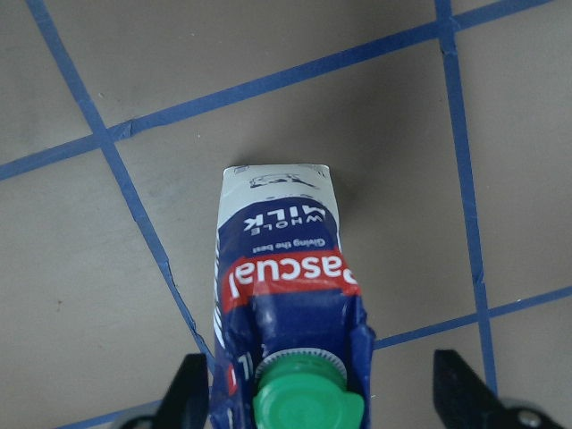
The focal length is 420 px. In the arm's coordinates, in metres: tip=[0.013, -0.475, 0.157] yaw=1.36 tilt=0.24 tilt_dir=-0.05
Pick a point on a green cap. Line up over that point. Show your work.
Green cap: at (300, 395)
Spot straight below the gripper: (318, 364)
Gap right in the picture ≈ -0.009 m
Gap up in the picture ≈ 0.013 m (as if seen from straight overhead; perspective puts the point's pixel below the landing spot)
Picture right, in the arm's axes = (cos(yaw), sin(yaw)) = (cos(1.36), sin(1.36)) = (0.209, 0.978)
Picture up, in the arm's axes = (-sin(yaw), cos(yaw)) = (-0.978, 0.209)
Move = gap right · picture right + gap up · picture up = -0.009 · (0.209, 0.978) + 0.013 · (-0.978, 0.209) = (-0.015, -0.006) m
Goal = tip + move = (0.013, -0.475) + (-0.015, -0.006) = (-0.002, -0.481) m
Distance to move = √((-0.015)² + (-0.006)²) = 0.016 m
Lined up to begin with (within 0.02 m)? 0.016 < 0.02, so yes
